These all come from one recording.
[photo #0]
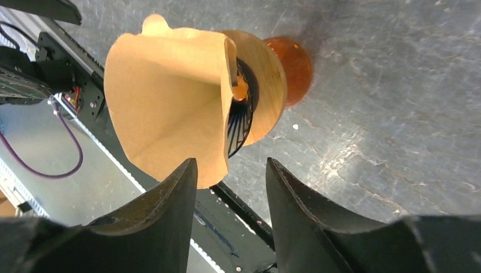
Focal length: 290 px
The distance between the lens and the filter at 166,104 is 0.218 m.
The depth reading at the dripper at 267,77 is 0.226 m.
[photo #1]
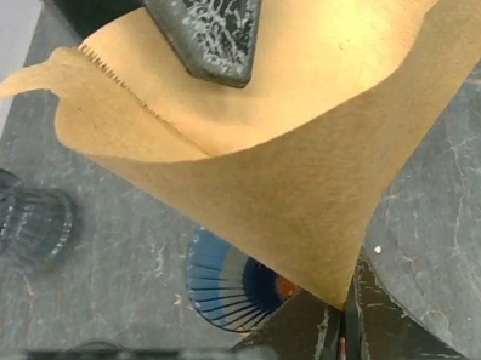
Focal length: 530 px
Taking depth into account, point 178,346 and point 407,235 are 0.265 m apart.
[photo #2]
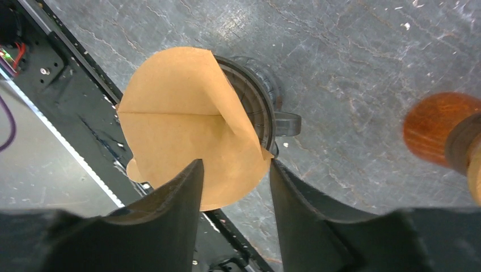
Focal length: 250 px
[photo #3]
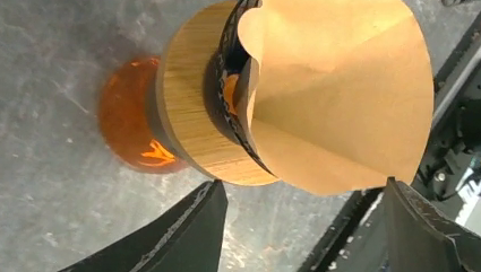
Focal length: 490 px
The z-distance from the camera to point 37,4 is 0.348 m.
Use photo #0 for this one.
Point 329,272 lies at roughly 0.057 m from the camera.
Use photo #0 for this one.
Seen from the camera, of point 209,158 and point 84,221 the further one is point 84,221.
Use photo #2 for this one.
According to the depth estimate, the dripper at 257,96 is 0.168 m from the camera.
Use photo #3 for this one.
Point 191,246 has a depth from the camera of 0.110 m.
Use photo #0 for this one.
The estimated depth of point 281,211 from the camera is 0.093 m.
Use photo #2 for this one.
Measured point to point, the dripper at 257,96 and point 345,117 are 0.205 m apart.
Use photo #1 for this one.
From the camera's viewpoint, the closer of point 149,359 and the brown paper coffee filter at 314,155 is point 149,359.
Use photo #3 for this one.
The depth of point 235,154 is 0.255 m.
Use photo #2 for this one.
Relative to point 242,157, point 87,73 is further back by 0.217 m.
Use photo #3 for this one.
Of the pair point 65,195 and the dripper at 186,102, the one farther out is point 65,195.
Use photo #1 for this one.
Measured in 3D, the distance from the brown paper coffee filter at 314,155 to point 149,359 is 0.059 m.
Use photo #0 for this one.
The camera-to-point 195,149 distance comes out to 0.212 m.
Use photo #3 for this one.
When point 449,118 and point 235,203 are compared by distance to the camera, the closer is point 235,203.
